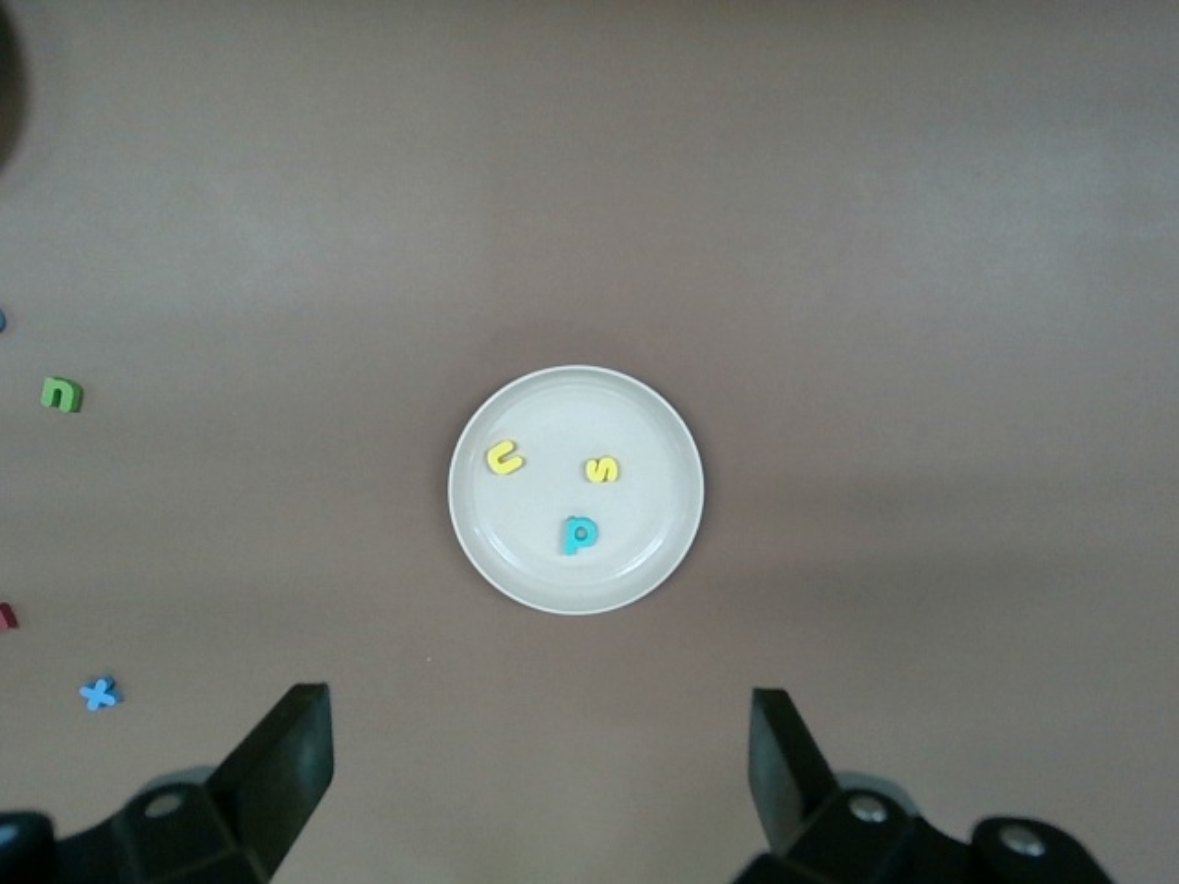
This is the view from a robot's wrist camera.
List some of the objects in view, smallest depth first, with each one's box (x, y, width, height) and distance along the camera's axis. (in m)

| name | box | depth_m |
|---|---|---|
| green letter n | [41, 378, 42, 35] | 0.555 |
| yellow letter | [486, 440, 39, 35] | 0.561 |
| yellow letter | [584, 457, 35, 27] | 0.566 |
| white plate | [448, 366, 256, 249] | 0.571 |
| blue letter p | [564, 516, 35, 40] | 0.573 |
| blue plus sign | [79, 678, 43, 33] | 0.592 |

